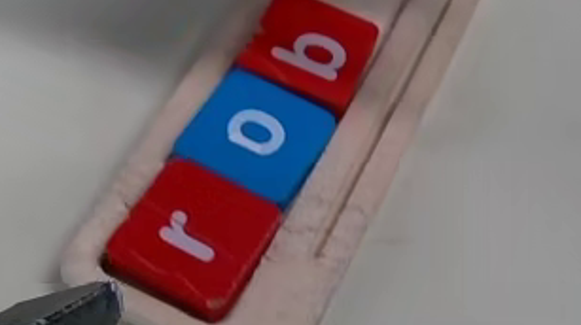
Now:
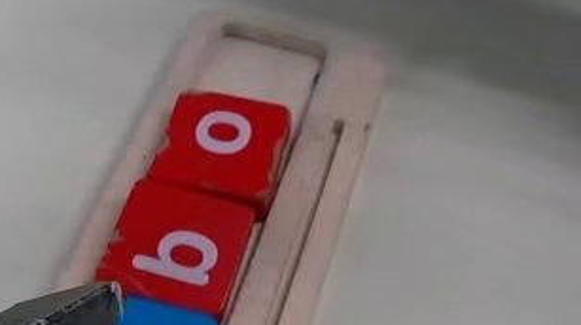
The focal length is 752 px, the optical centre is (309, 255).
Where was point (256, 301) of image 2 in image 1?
[365, 110]
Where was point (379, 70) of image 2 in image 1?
out of view
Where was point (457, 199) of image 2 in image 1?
[551, 61]
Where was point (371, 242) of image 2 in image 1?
[471, 83]
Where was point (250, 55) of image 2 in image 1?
out of view
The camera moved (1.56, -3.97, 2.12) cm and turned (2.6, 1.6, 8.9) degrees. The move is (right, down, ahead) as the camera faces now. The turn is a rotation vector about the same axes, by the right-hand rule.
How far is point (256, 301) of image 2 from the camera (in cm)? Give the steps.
Match in image 1: (365, 110)
Lens distortion: small
Without the rotation = (365, 110) rotated by (-2.6, -1.6, -8.9) degrees = (323, 140)
Parallax in y = 140 - 301 = -161 px
Pixels from centre = 140 - 255 = -115 px
Depth = (focal length × move down - pixels from centre × move ahead) / parallax = (752 × (-3.97) - (-115) × 2.12) / (-161) = (-2985.44 - (-243.8)) / (-161) = -2741.64 / (-161) = 17.0 cm
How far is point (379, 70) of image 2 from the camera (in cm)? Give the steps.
Match in image 1: out of view, so can't triangulate
Depth by eye ≈ 20.6 cm
